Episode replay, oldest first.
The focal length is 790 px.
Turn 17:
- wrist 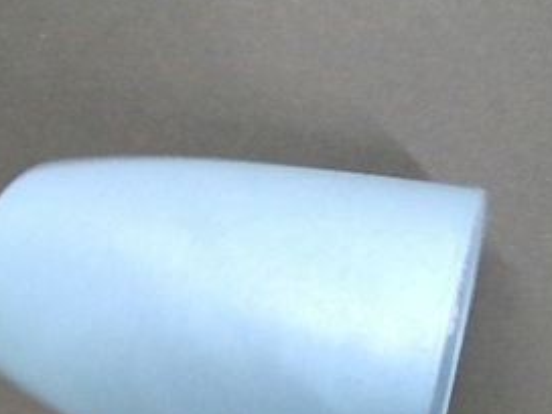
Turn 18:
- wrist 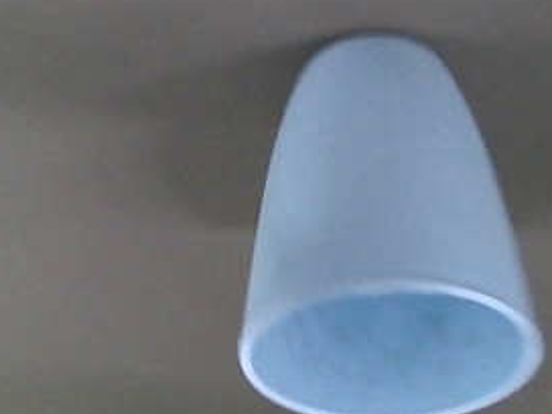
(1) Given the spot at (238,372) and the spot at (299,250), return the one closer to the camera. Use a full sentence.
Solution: Out of the spot at (238,372) and the spot at (299,250), closest to the camera is the spot at (299,250).
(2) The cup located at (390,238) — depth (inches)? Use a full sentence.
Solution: Relative to the camera, the cup located at (390,238) sits at a depth of 7.1 in.
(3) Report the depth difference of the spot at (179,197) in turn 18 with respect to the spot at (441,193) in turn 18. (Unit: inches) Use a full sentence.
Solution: The camera's distance to the spot at (179,197) in turn 18 is greater than its distance to the spot at (441,193) in turn 18 by 5.1 in.
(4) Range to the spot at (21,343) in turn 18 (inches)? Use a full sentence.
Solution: Looking through the camera, the spot at (21,343) in turn 18 is about 17.0 in away.
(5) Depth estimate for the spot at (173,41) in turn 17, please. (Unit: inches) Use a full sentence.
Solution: The spot at (173,41) in turn 17 sits 8.5 in from the camera.
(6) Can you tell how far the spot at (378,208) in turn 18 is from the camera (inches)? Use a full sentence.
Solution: The camera sees the spot at (378,208) in turn 18 at a depth of 7.4 in.
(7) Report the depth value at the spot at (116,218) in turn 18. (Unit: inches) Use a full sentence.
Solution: The range from the camera to the spot at (116,218) in turn 18 is 13.3 in.
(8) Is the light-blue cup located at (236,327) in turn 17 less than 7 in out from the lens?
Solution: yes
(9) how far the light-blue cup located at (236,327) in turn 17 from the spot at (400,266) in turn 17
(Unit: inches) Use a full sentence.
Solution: The distance of the light-blue cup located at (236,327) in turn 17 from the spot at (400,266) in turn 17 is about 1.2 in.
